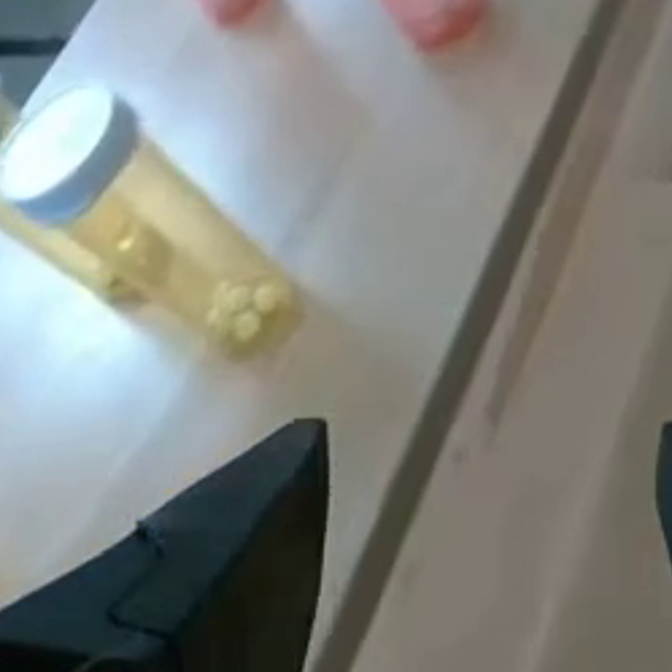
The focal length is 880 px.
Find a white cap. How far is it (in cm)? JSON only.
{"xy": [66, 152], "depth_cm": 14.6}
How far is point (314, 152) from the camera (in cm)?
21.3
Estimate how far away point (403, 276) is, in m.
0.181
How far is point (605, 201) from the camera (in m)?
0.350
